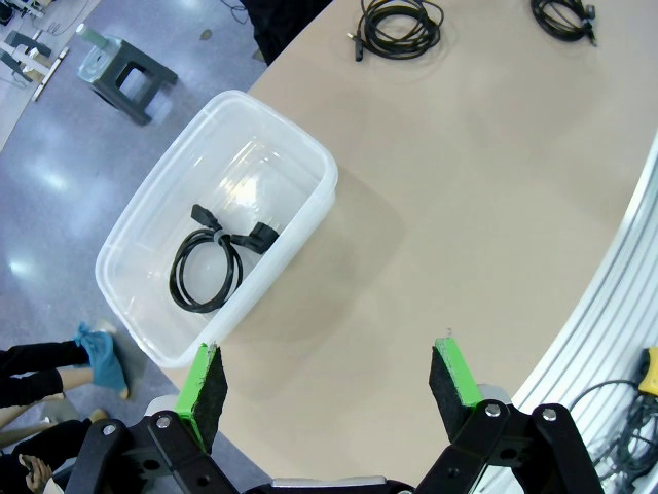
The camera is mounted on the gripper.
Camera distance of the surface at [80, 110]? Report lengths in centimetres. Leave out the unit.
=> 189.7
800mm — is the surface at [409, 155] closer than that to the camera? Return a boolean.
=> true
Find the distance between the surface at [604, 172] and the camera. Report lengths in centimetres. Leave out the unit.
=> 43.4
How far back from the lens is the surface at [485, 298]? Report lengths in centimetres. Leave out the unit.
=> 45.3
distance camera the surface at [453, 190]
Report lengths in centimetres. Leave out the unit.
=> 48.1
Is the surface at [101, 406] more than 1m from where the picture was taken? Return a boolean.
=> true
